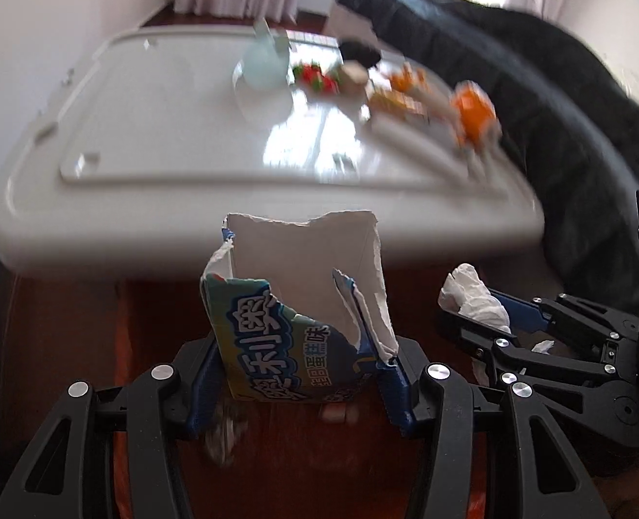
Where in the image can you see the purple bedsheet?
The camera can't see the purple bedsheet from here.
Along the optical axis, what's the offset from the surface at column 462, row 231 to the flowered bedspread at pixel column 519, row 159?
I don't see the flowered bedspread anywhere in the frame.
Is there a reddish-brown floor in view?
Yes
